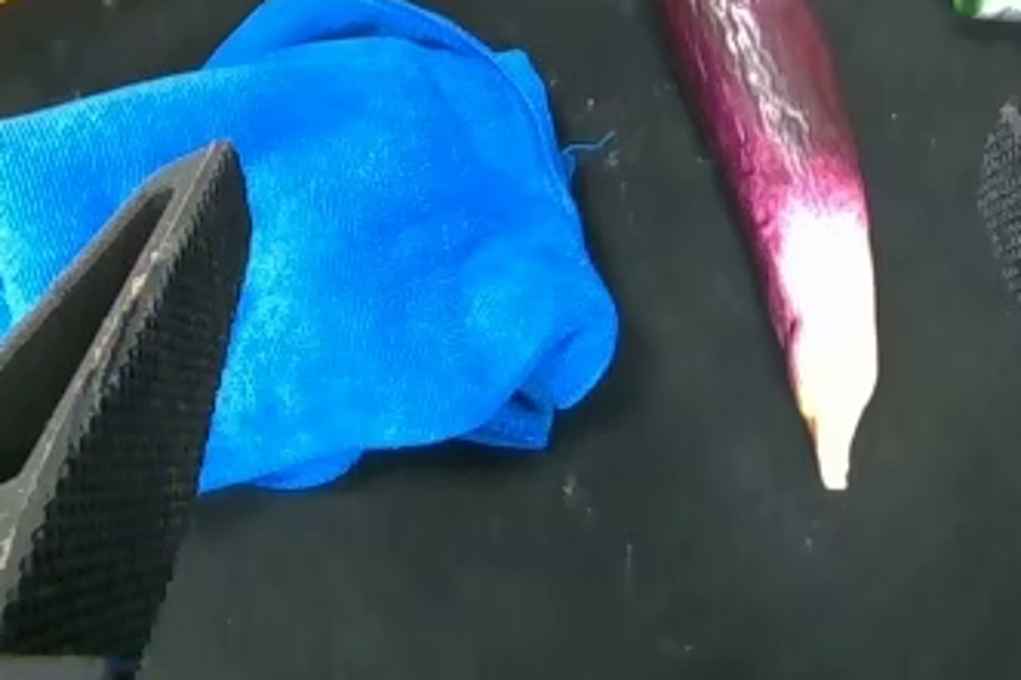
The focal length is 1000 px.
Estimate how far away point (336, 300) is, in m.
0.242
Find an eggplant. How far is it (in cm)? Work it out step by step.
Pixel: (742, 29)
Endpoints: (742, 212), (860, 169)
Span in pixels = √((860 - 742)² + (212 - 169)²) = 126 px
Real span ≈ 3.6 cm
Depth = focal length × real span / span in pixels = 1000 × 3.6 / 126 = 28.6 cm
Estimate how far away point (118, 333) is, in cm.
8.7
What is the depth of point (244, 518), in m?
0.268
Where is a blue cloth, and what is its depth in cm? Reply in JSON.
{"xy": [425, 309], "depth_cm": 24.5}
